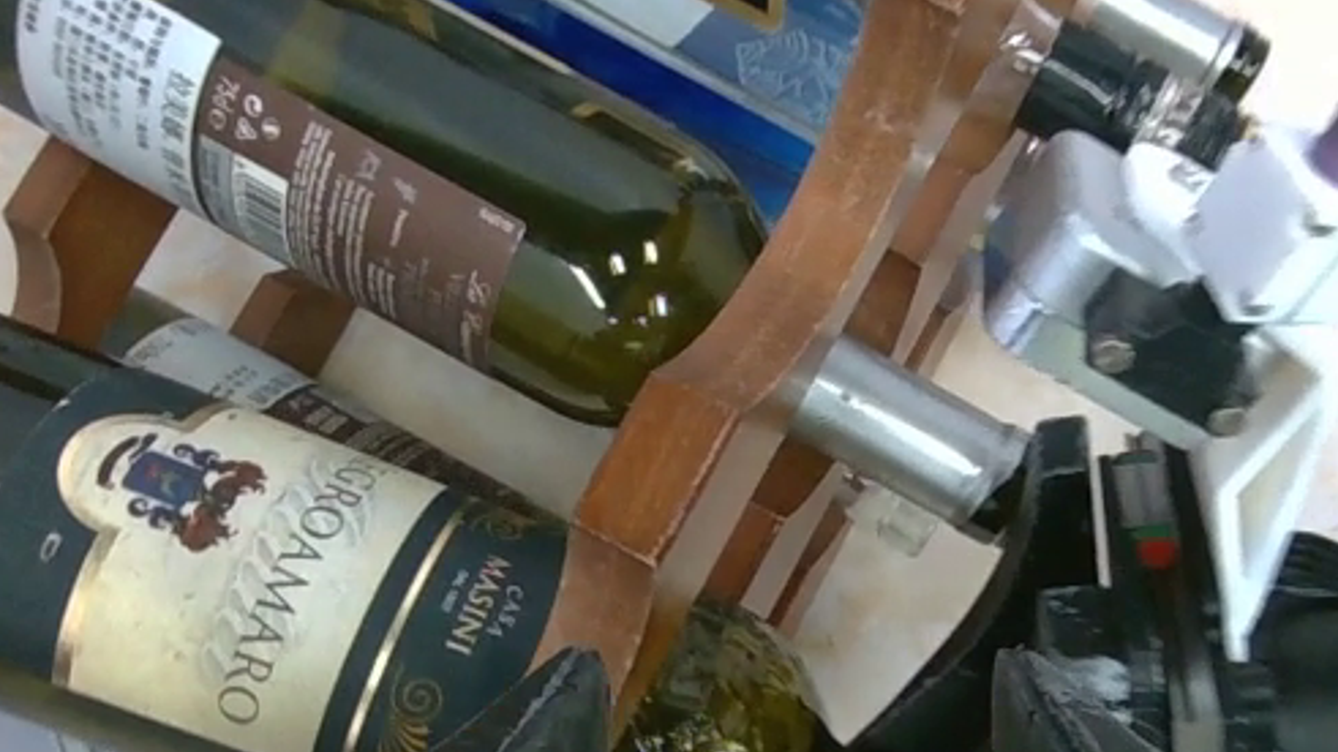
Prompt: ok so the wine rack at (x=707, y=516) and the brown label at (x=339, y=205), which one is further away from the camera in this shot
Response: My answer is the brown label.

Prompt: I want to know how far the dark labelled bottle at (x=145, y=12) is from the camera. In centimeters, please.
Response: Around 25.7cm.

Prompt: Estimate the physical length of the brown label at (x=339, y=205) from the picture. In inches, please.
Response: Roughly 3.0in.

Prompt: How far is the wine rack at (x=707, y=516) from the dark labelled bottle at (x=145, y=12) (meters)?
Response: That's roughly 0.185m.

